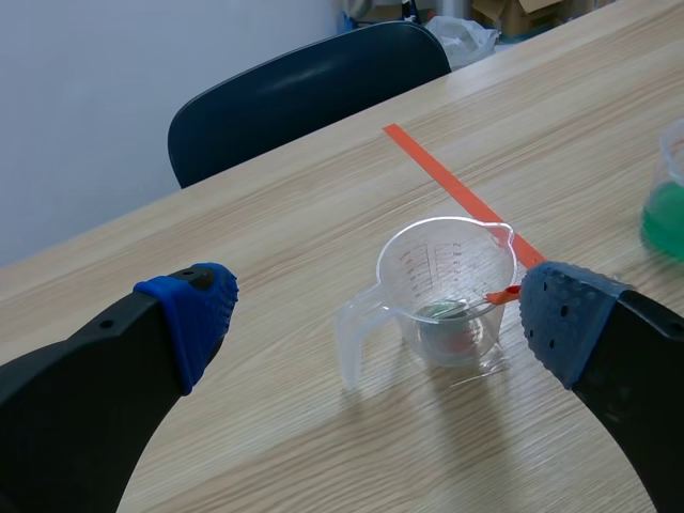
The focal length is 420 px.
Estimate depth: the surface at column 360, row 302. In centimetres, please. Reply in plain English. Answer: Around 28.6 centimetres.
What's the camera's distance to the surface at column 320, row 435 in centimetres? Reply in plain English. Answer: Approximately 31.5 centimetres.
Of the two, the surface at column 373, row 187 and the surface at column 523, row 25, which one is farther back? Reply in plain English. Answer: The surface at column 523, row 25, I'd say.
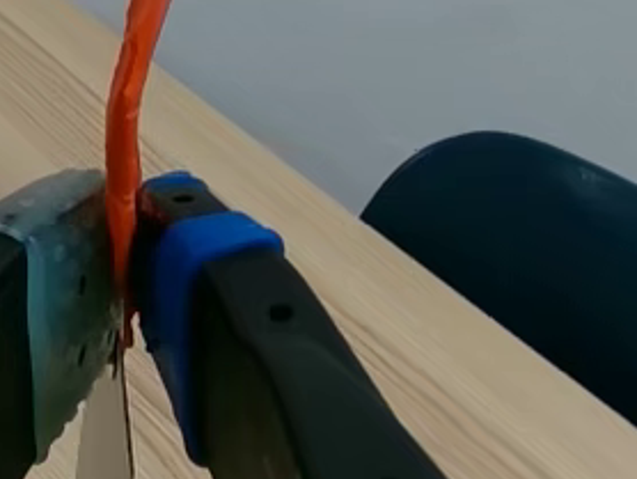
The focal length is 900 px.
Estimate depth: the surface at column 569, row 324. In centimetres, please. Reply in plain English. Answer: Around 57.0 centimetres.
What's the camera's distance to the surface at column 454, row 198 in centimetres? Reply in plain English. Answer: Approximately 59.4 centimetres.
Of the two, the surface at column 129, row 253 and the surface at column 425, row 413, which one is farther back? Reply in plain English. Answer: The surface at column 425, row 413, I'd say.
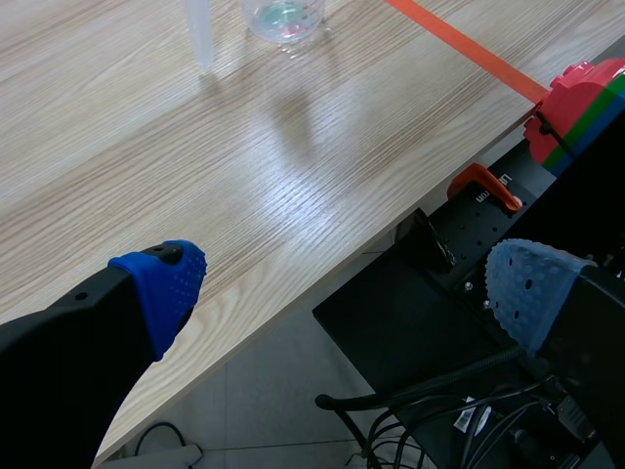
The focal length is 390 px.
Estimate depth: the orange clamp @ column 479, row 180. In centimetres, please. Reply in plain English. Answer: Around 51.5 centimetres.
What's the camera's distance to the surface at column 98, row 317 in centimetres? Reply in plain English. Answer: Approximately 7.4 centimetres.
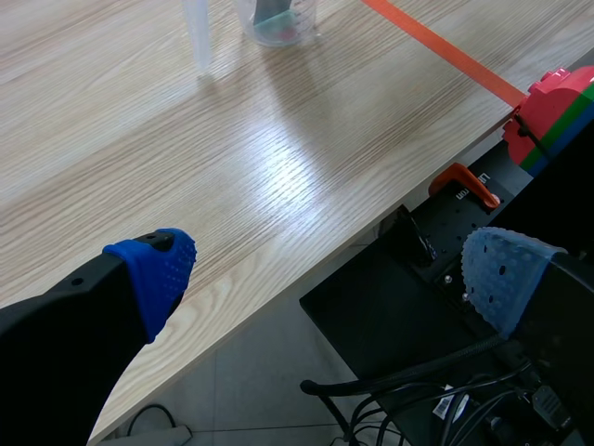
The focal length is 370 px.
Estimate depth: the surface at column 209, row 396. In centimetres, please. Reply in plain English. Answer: Around 90.9 centimetres.
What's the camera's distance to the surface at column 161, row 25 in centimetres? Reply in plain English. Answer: Approximately 38.4 centimetres.
